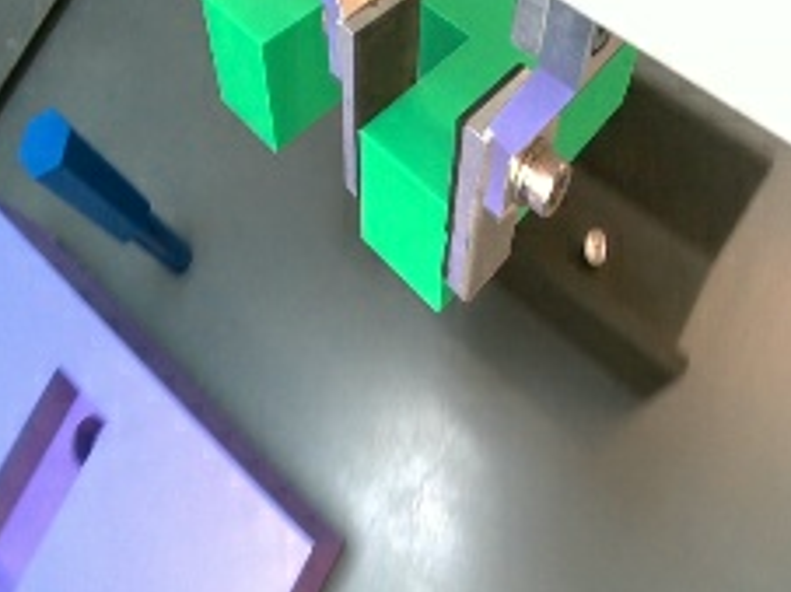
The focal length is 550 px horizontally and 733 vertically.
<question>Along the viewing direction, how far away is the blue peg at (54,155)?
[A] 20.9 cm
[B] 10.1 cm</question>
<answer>[A]</answer>
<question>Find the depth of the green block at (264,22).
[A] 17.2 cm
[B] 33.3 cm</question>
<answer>[A]</answer>
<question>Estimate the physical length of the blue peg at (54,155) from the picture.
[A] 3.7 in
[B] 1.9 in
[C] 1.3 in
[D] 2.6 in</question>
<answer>[A]</answer>
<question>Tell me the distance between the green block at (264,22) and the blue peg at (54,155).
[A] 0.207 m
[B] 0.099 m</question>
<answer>[B]</answer>
